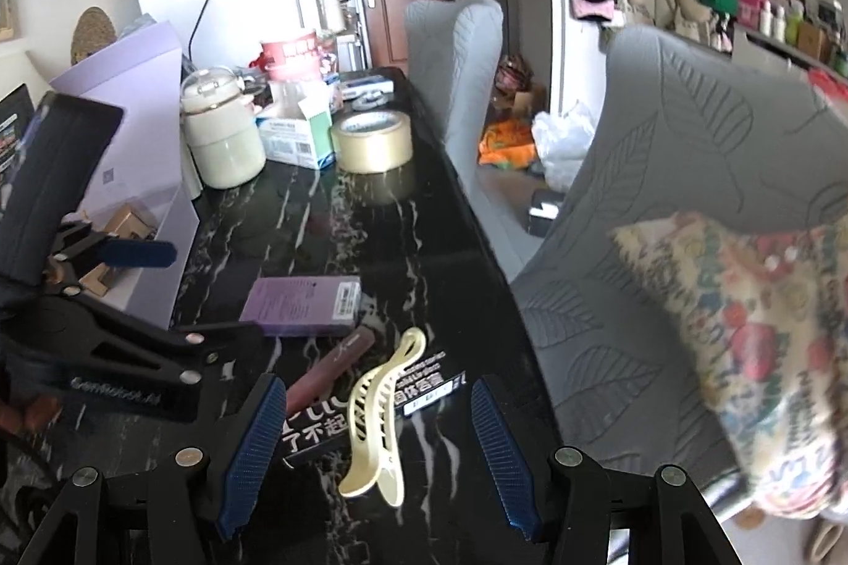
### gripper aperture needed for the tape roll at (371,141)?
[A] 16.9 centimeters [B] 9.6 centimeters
B

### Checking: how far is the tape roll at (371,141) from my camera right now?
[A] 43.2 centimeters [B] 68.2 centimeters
A

